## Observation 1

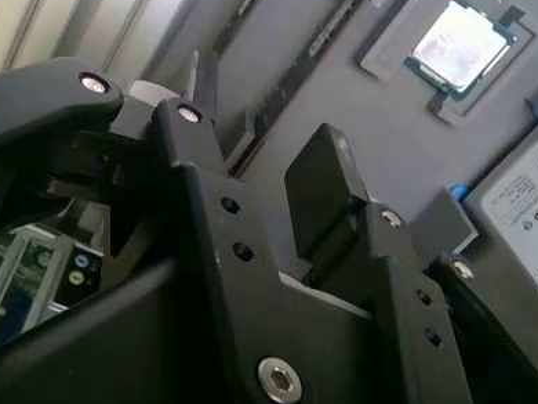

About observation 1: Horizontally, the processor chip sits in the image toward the right.
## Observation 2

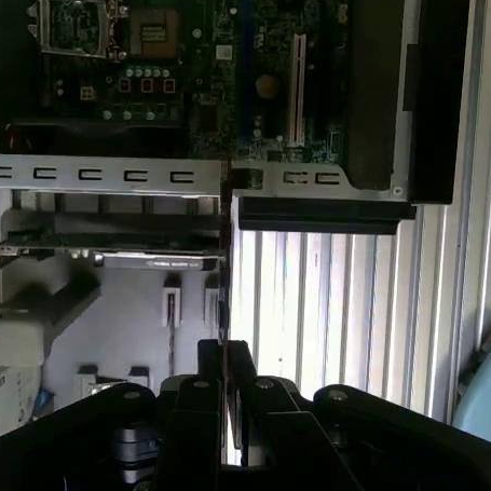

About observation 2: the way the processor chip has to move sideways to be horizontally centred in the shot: right.
